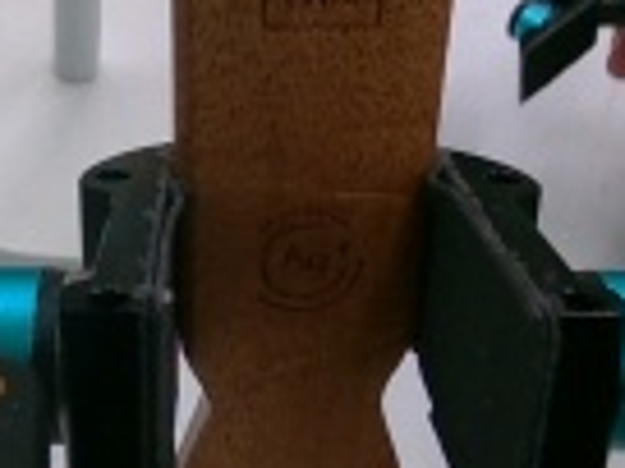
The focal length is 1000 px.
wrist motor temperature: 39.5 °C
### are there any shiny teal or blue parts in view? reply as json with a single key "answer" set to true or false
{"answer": true}

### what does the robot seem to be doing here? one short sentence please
it seems to be gripping a flat brown wooden-looking object between its dark jaws.

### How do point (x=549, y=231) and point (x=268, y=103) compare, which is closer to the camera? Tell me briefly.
Should be point (x=268, y=103).

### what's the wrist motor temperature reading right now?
39.5 °c

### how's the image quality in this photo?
low-res and a bit blurry

